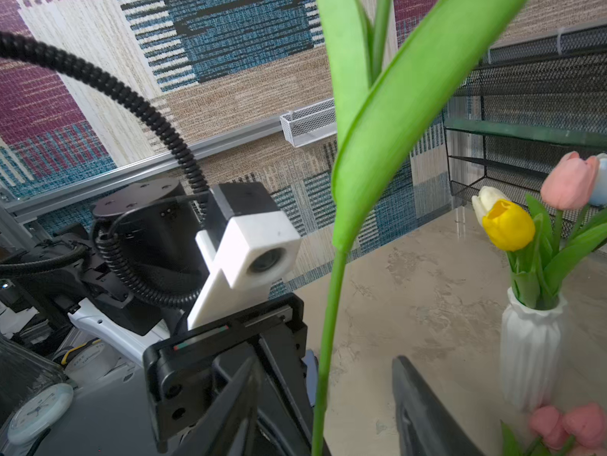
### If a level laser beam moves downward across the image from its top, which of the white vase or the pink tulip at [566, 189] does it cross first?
the pink tulip

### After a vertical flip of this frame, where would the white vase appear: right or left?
right

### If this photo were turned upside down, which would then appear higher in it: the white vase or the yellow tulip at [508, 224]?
the white vase

